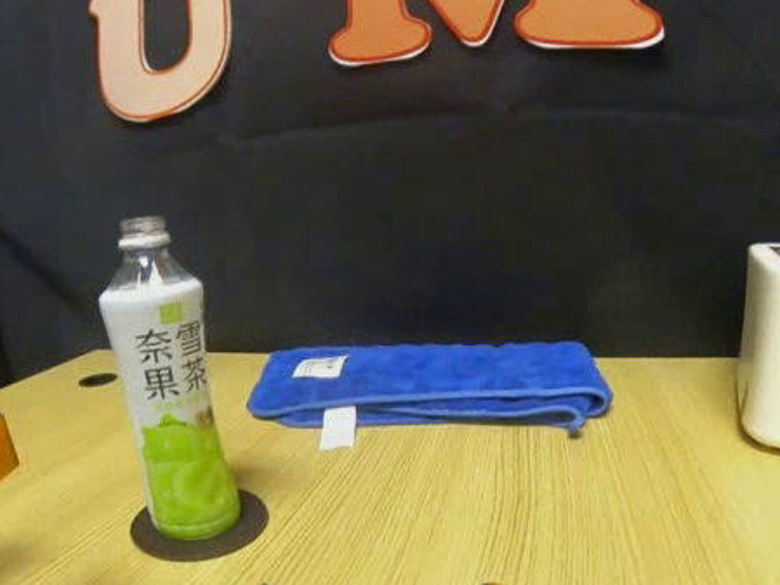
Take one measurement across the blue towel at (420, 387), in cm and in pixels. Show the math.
Real span ≈ 37.7 cm
Edges: (254, 387), (607, 387)
Span in the image = 607 − 254 = 353 px
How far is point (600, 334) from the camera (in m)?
0.64
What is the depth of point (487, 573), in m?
0.29
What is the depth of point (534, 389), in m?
0.52
